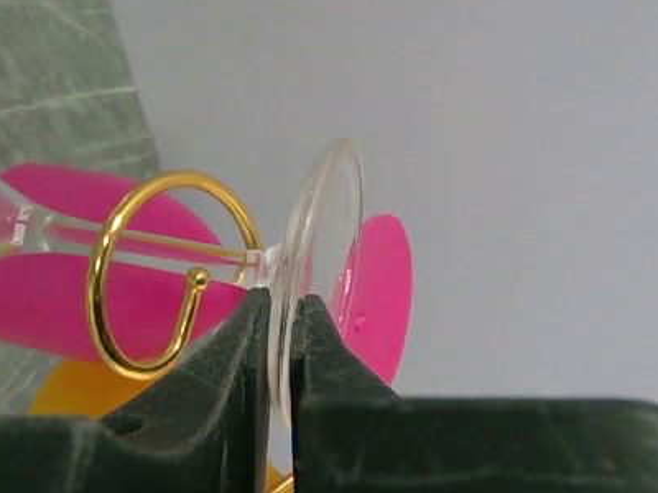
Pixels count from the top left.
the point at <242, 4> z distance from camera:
46.9 cm
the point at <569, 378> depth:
52.2 cm
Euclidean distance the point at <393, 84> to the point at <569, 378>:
27.3 cm
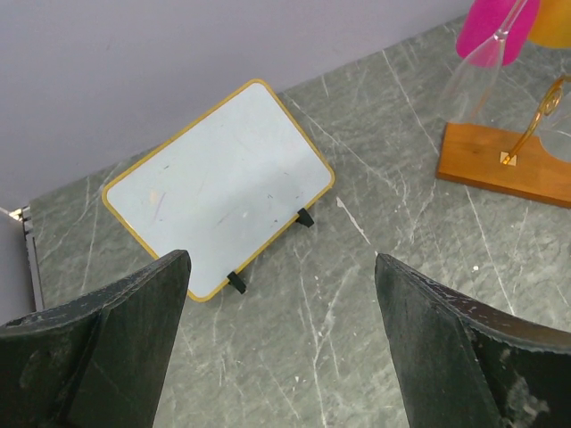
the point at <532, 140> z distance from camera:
58.9 cm
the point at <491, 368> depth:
6.5 cm
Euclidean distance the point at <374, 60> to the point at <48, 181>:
68.8 cm
